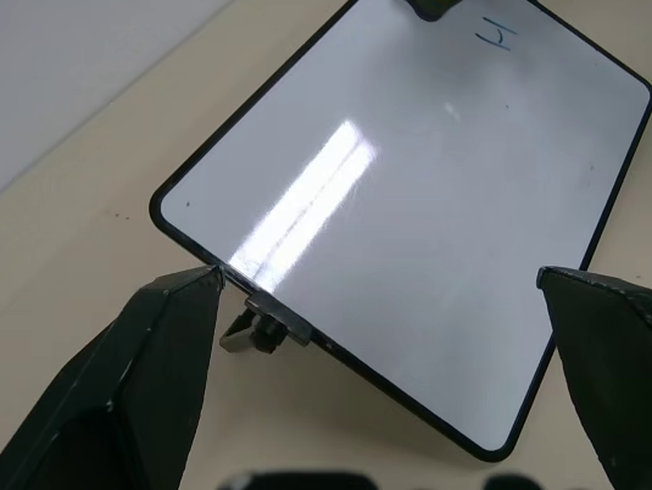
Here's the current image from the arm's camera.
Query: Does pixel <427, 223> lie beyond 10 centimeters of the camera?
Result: Yep.
